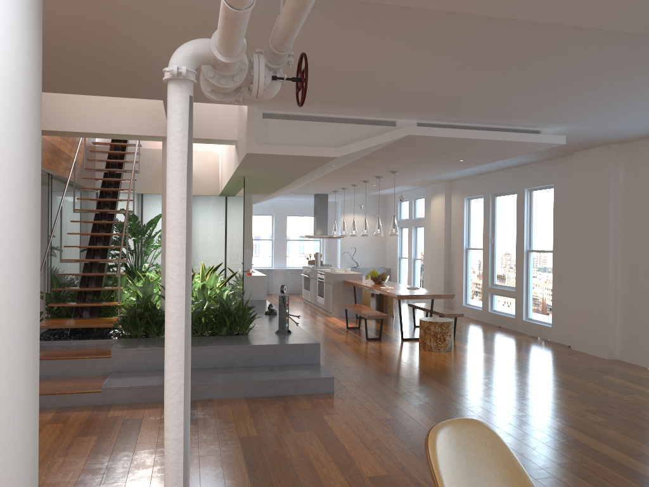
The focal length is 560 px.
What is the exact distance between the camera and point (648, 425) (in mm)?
4528

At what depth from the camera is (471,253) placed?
36.0 ft

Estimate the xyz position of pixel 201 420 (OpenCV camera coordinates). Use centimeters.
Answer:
(-99, 142, 451)

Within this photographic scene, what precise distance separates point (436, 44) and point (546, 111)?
7.35ft

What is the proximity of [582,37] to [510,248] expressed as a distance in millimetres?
6550

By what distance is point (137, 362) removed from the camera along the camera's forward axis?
18.1ft

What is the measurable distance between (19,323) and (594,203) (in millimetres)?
7077

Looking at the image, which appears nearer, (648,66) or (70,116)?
(648,66)

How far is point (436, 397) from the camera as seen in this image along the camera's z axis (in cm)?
527

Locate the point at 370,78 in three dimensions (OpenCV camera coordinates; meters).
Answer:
(0.35, -1.27, 4.32)

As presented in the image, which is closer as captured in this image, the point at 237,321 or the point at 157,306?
the point at 237,321

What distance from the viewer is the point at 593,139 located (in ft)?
22.2

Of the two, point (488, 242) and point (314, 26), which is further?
point (488, 242)

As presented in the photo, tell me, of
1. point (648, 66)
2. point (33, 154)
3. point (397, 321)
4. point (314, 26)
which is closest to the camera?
point (33, 154)

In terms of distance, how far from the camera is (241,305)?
706cm

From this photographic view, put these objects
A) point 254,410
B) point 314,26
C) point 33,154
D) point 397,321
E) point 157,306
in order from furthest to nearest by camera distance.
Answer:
1. point 397,321
2. point 157,306
3. point 254,410
4. point 314,26
5. point 33,154

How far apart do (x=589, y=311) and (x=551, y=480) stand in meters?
4.52

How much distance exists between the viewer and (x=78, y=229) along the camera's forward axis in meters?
9.18

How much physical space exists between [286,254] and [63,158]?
8467 mm

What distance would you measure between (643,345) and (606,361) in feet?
1.61

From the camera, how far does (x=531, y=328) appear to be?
888 centimetres

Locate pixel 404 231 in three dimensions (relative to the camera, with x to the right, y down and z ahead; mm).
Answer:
(2066, -318, 14483)

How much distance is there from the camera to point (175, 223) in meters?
2.31
